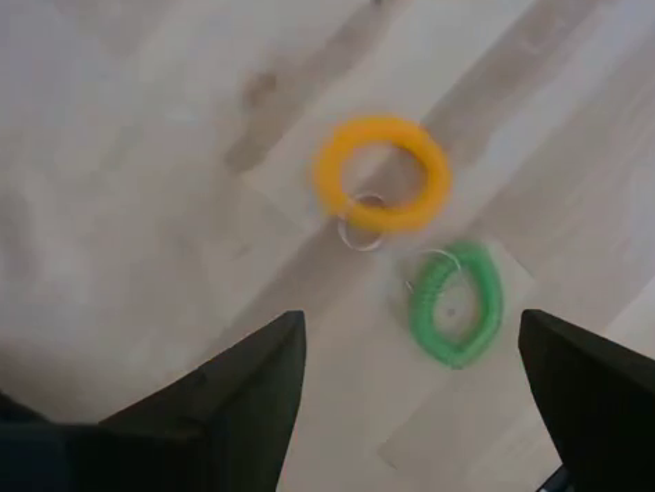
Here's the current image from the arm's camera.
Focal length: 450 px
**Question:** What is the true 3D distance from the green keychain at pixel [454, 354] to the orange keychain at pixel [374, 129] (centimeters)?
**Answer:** 11.3 centimeters

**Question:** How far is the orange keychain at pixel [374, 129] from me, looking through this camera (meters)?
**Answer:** 0.181 meters

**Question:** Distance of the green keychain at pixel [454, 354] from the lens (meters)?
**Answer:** 0.217 meters

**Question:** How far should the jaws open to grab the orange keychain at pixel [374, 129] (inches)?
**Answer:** 2.2 inches

